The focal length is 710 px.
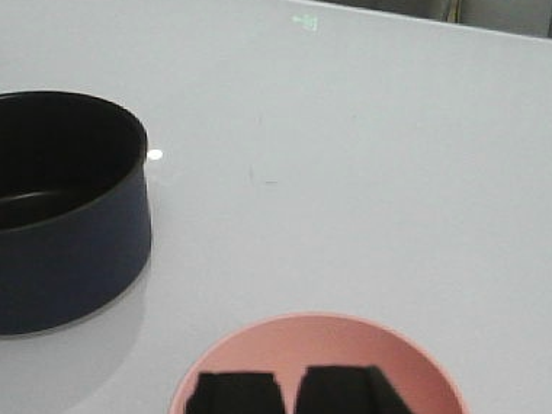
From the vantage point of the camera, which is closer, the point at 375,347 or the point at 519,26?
the point at 375,347

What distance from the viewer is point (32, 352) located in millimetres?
423

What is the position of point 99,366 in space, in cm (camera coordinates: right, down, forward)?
(-10.3, 9.3, 41.4)

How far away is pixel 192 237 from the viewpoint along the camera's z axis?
20.29 inches

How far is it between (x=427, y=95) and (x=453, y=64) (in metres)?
0.081

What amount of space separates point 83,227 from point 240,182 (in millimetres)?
195

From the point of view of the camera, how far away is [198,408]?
0.103 metres

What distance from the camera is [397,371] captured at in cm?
36.2

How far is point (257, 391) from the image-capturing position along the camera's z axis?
0.347 ft

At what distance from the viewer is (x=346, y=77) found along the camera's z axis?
740 millimetres

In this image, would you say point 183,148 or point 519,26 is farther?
point 519,26

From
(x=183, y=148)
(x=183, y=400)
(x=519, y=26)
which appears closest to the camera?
(x=183, y=400)

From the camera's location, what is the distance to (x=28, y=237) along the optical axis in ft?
1.269

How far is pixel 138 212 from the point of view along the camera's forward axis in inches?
17.81

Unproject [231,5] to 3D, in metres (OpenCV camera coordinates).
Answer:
(-0.056, -0.256, 0.919)

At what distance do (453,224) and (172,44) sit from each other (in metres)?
0.426

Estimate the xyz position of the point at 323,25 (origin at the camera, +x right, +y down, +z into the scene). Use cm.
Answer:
(5.6, -21.6, 86.1)

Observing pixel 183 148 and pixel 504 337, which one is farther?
pixel 183 148

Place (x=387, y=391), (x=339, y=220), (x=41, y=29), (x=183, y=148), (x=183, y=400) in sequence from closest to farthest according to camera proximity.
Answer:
(x=387, y=391) < (x=183, y=400) < (x=339, y=220) < (x=183, y=148) < (x=41, y=29)

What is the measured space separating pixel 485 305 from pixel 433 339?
4.9cm

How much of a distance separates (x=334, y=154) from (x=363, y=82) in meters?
0.150

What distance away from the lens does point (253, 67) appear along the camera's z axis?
76.5 cm

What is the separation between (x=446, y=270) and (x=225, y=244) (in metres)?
0.155
